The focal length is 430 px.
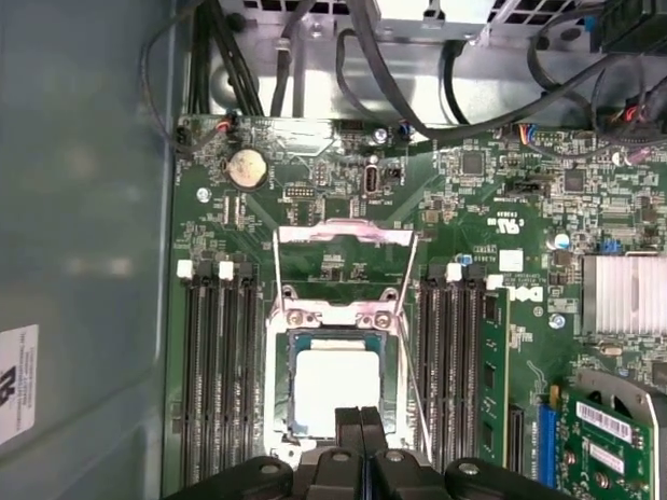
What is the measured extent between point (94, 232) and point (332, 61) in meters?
0.164

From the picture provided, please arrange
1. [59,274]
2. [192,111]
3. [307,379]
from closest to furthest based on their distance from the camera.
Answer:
1. [59,274]
2. [307,379]
3. [192,111]

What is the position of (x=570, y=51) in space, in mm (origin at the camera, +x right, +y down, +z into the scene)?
(143, -120, 256)

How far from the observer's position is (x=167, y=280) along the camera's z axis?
225mm

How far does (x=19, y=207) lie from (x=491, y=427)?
8.42 inches

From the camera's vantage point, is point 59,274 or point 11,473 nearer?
point 11,473

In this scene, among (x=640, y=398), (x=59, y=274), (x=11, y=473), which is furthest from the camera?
(x=640, y=398)

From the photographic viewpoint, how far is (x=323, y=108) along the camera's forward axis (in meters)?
0.248

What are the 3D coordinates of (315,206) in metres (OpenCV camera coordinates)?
(-0.010, -0.024, 0.232)

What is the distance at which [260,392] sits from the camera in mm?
225

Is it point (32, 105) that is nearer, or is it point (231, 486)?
point (231, 486)

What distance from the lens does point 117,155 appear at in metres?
0.172

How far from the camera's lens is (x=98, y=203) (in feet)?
0.517

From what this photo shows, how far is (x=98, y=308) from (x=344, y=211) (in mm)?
126

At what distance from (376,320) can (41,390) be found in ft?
0.481

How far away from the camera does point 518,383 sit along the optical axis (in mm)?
232

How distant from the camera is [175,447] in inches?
8.73

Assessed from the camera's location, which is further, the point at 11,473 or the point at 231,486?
the point at 11,473

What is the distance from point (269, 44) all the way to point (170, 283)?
150mm

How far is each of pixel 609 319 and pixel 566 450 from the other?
0.072 m

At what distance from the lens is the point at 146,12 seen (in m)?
0.193

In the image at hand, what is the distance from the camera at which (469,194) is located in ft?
0.772

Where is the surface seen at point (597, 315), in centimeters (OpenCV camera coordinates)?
(14.0, 3.5, 22.4)
